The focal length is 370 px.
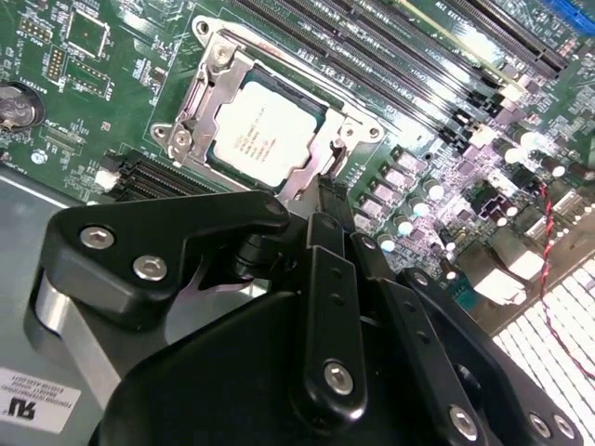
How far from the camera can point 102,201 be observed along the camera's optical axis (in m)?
0.192

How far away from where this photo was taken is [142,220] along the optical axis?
3.33 inches

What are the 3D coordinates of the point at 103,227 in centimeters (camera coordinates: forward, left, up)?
(7.7, 4.1, -0.2)

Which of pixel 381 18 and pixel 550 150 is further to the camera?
pixel 550 150

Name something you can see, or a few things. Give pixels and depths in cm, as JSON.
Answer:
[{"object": "cover", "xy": [221, 90], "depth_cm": 17.1}, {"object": "chip", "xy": [263, 133], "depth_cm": 18.0}]

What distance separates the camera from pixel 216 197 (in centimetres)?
10.6

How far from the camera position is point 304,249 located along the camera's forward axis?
10.6cm

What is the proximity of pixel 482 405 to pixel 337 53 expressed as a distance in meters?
0.146

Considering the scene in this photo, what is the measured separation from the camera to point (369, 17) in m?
0.159

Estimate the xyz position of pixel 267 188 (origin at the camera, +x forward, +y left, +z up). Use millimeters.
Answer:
(200, 16, 17)

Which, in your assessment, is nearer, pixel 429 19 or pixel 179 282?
pixel 179 282

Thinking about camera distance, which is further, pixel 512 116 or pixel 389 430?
pixel 512 116

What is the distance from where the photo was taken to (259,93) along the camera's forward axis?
0.560 feet

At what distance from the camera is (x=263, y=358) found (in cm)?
7.1

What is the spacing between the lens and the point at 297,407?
0.063 meters

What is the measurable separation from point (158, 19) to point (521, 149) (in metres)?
0.184

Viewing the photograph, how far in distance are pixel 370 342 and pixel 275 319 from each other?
25mm

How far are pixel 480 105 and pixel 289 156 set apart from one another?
92 millimetres
